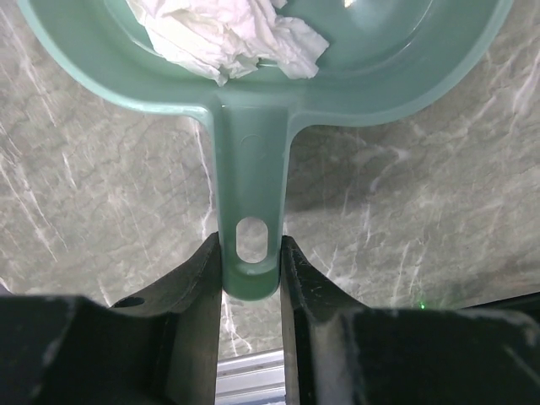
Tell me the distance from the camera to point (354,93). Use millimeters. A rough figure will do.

116 millimeters or so.

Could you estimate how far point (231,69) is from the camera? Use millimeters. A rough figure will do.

Depth: 118 millimeters.

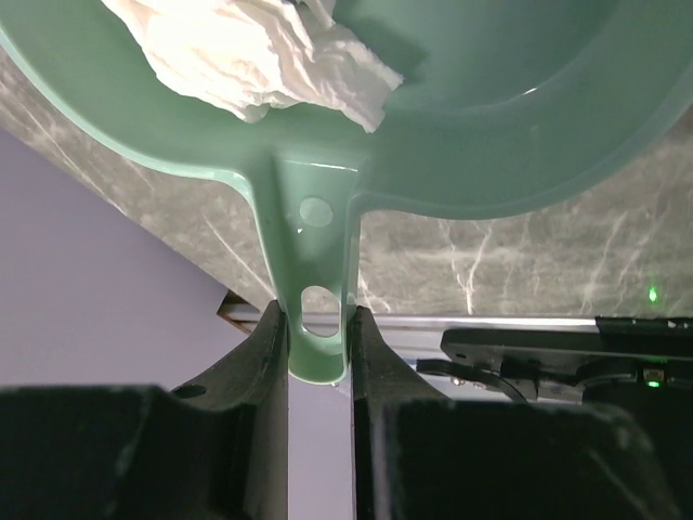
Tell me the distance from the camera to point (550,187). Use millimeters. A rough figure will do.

88 millimeters or so.

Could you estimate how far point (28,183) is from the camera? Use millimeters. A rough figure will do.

Depth: 255 millimeters.

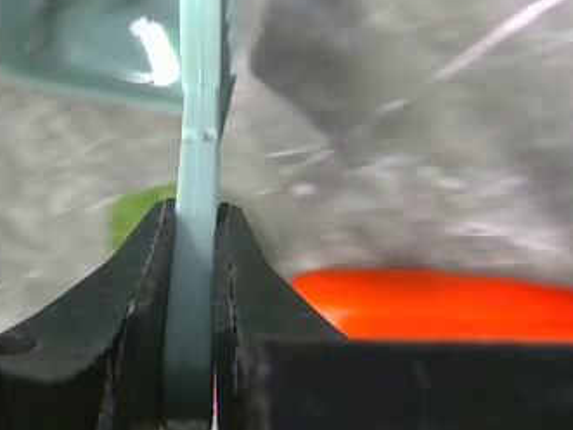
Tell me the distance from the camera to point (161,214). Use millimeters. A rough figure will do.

129 millimeters or so.

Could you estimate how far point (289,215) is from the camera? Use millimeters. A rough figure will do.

Depth: 323 millimeters.

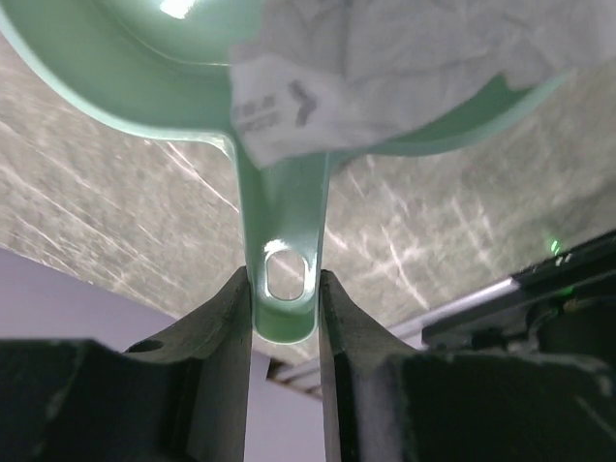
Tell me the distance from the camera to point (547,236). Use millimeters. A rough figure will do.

178 millimeters or so.

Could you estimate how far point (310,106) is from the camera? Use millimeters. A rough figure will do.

Depth: 110 millimeters.

